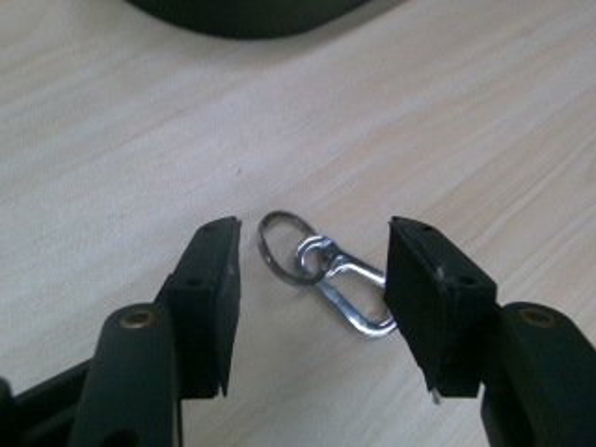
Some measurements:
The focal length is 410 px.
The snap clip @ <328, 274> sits 15.4 centimetres from the camera.
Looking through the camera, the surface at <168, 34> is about 15.3 centimetres away.
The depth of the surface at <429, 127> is 18.3 centimetres.
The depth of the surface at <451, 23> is 19.9 centimetres.
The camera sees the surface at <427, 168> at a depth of 17.9 centimetres.
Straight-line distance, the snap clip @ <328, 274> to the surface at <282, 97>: 7.3 centimetres.
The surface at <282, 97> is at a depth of 16.4 centimetres.
